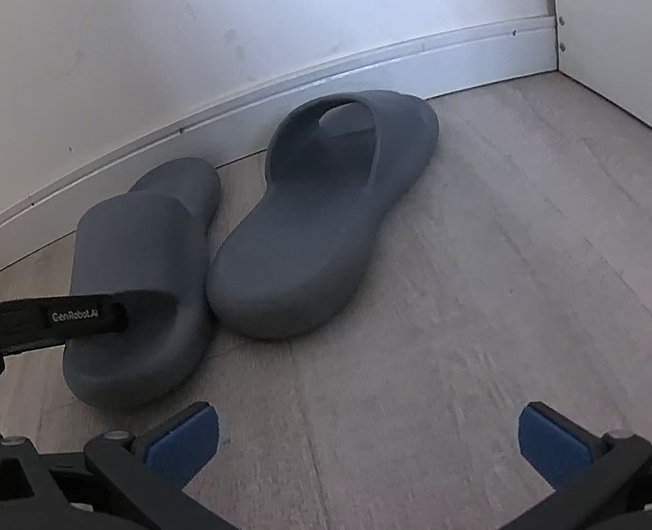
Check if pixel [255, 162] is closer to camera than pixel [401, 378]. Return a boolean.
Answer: False
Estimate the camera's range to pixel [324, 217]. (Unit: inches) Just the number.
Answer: 13.4
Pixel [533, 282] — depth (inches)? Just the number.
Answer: 11.3
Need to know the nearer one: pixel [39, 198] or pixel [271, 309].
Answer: pixel [271, 309]
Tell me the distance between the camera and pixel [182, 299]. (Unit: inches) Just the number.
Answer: 11.9
